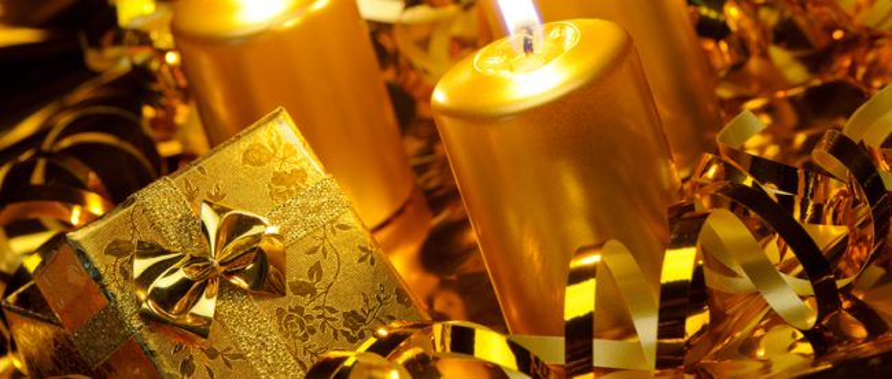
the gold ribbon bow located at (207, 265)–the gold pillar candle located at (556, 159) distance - 10.5 cm
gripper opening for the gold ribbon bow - 4.4 cm
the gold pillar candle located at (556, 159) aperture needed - 6.2 cm
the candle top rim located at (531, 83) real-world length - 5.9 cm
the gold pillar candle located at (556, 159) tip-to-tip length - 8.7 cm
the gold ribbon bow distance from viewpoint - 57.0 cm
